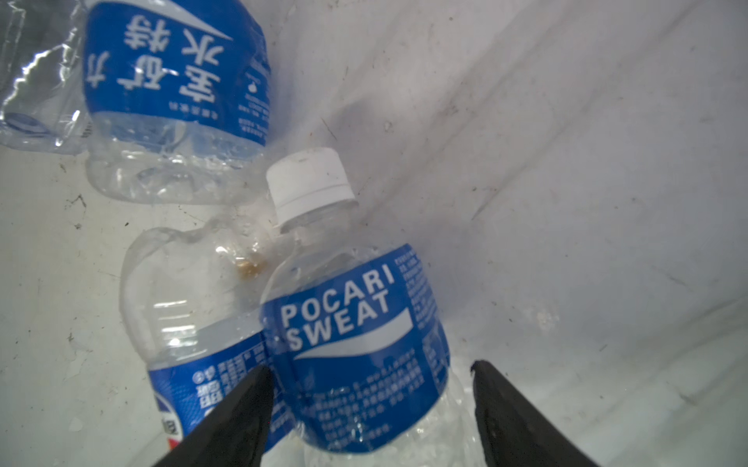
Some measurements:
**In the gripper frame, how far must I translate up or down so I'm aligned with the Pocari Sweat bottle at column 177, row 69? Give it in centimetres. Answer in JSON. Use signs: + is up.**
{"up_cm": 9.2}

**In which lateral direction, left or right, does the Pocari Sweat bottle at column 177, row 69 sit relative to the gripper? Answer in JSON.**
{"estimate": "left"}

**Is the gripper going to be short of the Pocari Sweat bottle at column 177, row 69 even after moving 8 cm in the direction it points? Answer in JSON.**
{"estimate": false}

